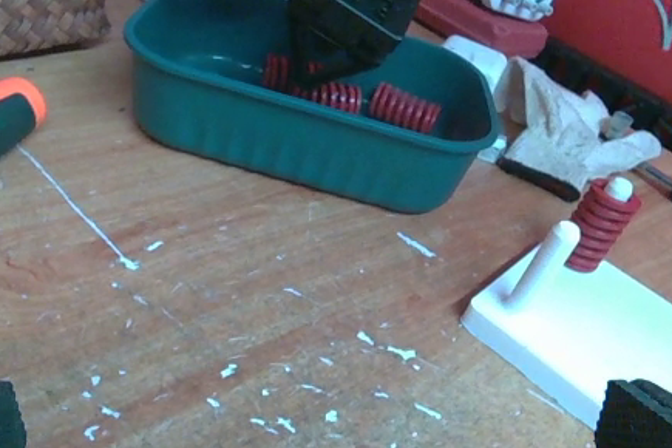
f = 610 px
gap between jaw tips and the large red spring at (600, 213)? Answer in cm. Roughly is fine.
30 cm.

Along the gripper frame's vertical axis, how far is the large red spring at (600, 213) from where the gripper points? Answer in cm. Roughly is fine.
Down: 9 cm.

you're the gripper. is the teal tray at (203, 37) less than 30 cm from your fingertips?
No.

